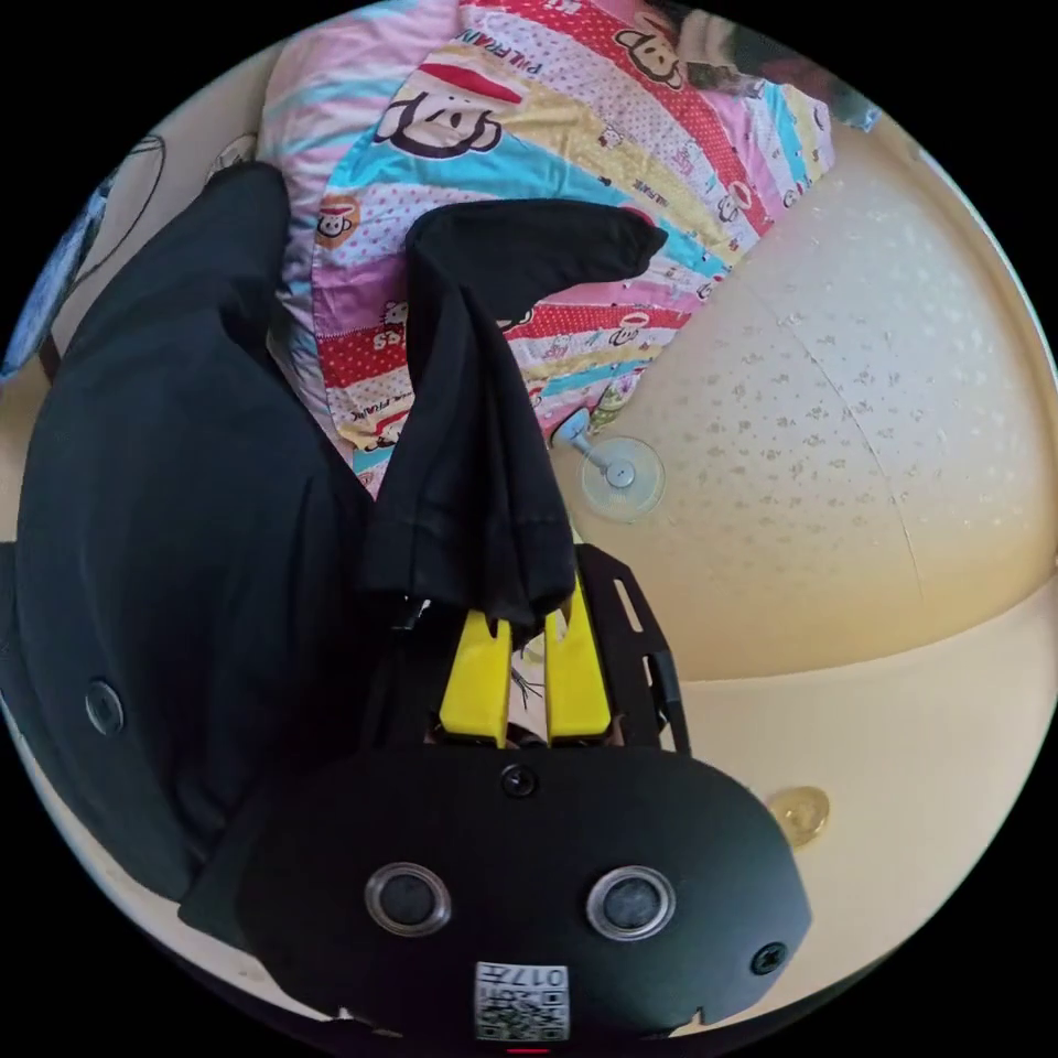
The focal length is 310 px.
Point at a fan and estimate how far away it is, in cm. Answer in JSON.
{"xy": [623, 479], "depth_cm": 157.0}
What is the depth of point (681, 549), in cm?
209.0
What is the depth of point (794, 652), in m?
1.735
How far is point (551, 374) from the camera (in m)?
1.029
